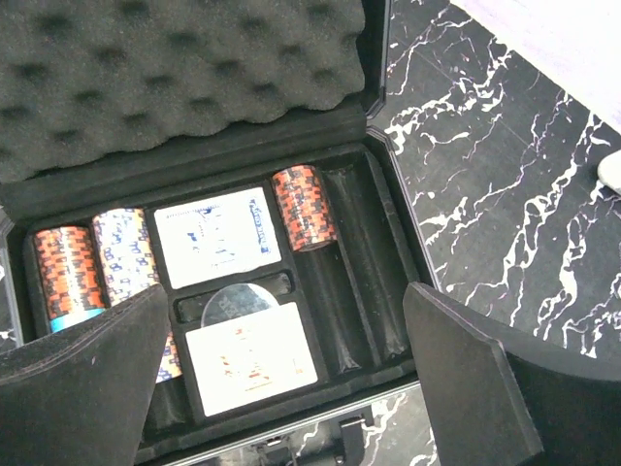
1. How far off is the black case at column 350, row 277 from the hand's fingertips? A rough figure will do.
8 in.
